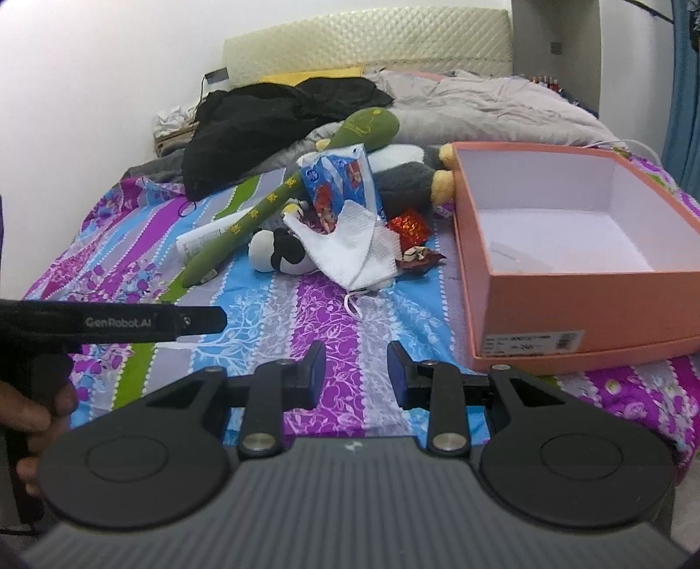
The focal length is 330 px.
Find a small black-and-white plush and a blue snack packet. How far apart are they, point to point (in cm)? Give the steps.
Small black-and-white plush: pixel (275, 250), depth: about 42.4 cm
Blue snack packet: pixel (336, 174), depth: about 43.0 cm
Offset across the image: about 13.1 cm
Depth offset = 43.0 - 42.4 = 0.6 cm
Distance = sqrt(offset across the image^2 + depth offset^2) = sqrt(13.1^2 + 0.6^2) = 13.1 cm
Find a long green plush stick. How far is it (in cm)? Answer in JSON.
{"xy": [375, 127], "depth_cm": 49.5}
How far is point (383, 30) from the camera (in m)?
1.56
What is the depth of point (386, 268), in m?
0.40
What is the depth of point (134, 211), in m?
0.75
